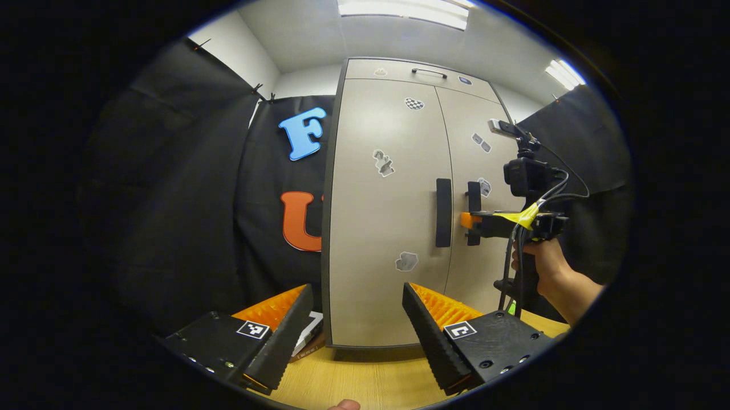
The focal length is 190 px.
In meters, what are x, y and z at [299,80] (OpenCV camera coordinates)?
(-0.507, -1.131, 1.019)

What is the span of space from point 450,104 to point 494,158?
188mm

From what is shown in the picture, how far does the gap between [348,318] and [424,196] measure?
0.327 m

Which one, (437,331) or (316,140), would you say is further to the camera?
(316,140)

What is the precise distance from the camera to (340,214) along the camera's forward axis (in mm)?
329

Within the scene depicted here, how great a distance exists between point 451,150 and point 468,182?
94 mm

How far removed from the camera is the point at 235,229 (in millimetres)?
630

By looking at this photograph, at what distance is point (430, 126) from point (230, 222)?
76.5cm

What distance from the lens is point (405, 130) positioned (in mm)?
346

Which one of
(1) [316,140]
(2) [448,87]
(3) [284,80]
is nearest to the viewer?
(2) [448,87]

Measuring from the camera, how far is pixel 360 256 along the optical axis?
32.7cm

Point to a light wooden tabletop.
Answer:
(365, 381)

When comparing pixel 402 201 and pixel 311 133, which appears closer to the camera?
pixel 402 201

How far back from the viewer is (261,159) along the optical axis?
703 mm

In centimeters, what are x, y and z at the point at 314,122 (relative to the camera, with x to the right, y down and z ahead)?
(-24.4, -47.7, 78.1)

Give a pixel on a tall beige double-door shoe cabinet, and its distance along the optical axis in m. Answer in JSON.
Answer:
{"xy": [388, 187], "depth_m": 0.337}

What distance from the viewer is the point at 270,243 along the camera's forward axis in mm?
683

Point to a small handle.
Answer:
[430,72]

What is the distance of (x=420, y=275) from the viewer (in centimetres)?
32.8

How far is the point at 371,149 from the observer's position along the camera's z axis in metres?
0.341
